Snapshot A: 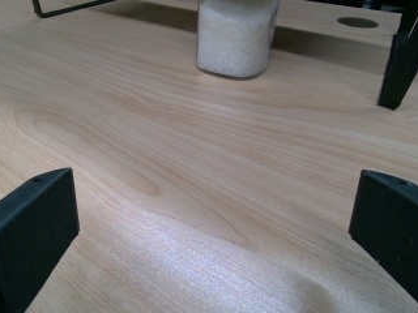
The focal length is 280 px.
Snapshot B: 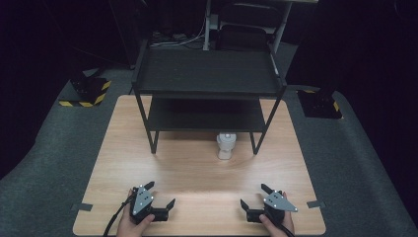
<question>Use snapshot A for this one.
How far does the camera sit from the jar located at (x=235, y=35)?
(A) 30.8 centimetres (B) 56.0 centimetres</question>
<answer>(A) 30.8 centimetres</answer>
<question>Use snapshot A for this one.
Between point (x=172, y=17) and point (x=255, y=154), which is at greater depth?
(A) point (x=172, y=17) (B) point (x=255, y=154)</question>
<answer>(A) point (x=172, y=17)</answer>
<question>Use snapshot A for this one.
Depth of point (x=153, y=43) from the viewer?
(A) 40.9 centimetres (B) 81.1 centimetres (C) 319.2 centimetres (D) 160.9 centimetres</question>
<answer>(A) 40.9 centimetres</answer>
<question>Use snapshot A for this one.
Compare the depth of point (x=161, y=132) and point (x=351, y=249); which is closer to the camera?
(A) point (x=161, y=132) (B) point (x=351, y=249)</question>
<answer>(B) point (x=351, y=249)</answer>
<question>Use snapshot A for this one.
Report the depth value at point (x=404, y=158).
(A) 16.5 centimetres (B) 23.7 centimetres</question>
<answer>(B) 23.7 centimetres</answer>
